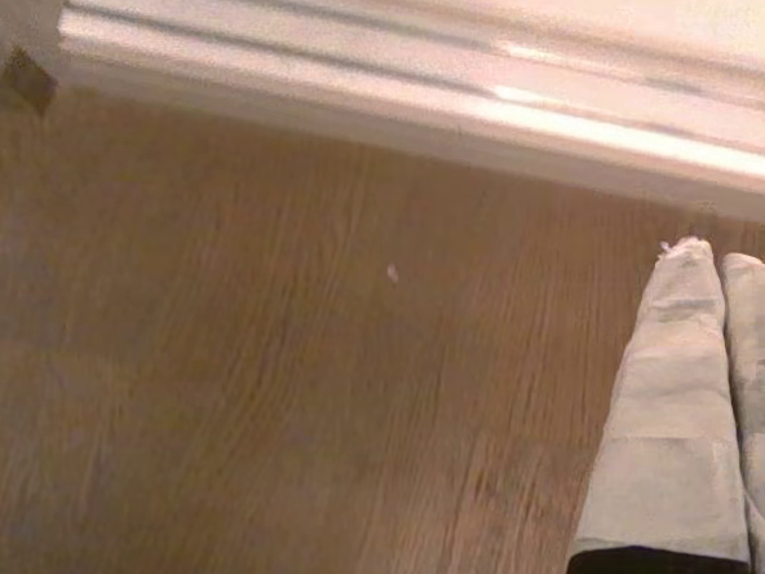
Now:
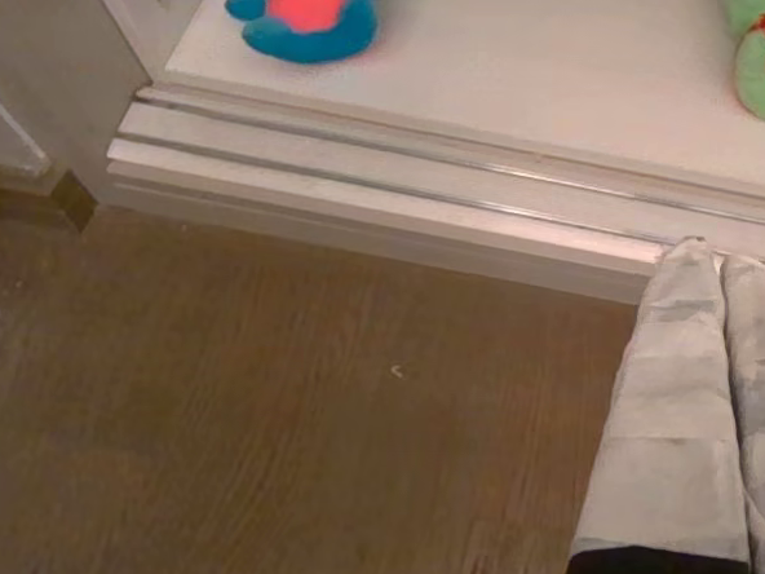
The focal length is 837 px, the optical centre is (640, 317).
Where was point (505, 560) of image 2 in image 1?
[511, 475]
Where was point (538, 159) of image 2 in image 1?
[541, 36]
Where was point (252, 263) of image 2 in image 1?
[231, 151]
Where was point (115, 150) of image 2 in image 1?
[68, 24]
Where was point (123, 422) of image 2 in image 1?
[103, 327]
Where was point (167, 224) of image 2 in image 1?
[135, 107]
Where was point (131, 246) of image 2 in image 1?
[97, 132]
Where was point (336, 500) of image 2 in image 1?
[332, 412]
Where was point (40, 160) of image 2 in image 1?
out of view
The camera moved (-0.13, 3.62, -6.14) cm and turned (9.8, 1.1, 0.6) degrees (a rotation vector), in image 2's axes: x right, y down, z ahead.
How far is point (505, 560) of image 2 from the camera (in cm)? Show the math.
Same point in image 1: (511, 475)
Lens distortion: small
Without the rotation = (511, 475) rotated by (-9.8, -1.1, -0.6) degrees = (490, 632)
Parallax in y = 632 − 560 = 72 px
Pixels from centre = 632 − 317 = 315 px
Depth = (focal length × move down − pixels from centre × move ahead) / parallax = (837 × 3.62 − 315 × (-6.14)) / 72 = (3029.94 − (-1934.1)) / 72 = 4964.04 / 72 = 68.9 cm
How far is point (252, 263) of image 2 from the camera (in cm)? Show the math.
Same point in image 1: (231, 151)
Lens distortion: small
Without the rotation = (231, 151) rotated by (-9.8, -1.1, -0.6) degrees = (218, 300)
Parallax in y = 300 − 263 = 37 px
Pixels from centre = 300 − 317 = -17 px
Depth = (focal length × move down − pixels from centre × move ahead) / parallax = (837 × 3.62 − (-17) × (-6.14)) / 37 = (3029.94 − 104.38) / 37 = 2925.56 / 37 = 79.1 cm
